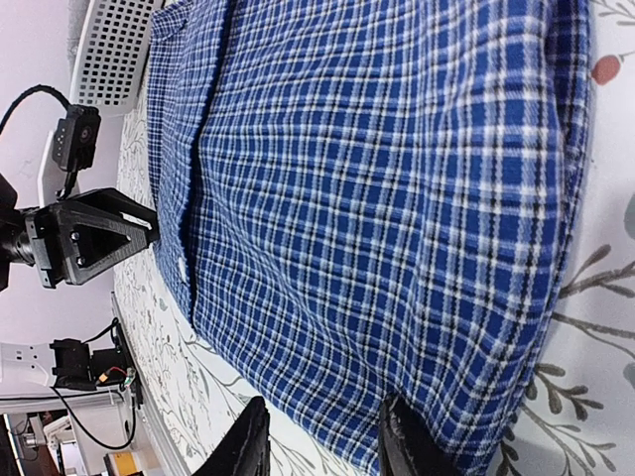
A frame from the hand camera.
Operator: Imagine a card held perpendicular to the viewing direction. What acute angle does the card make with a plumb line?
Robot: 41 deg
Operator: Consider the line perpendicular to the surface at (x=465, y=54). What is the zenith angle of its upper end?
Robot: 16 deg
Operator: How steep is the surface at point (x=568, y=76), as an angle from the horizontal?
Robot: 26 deg
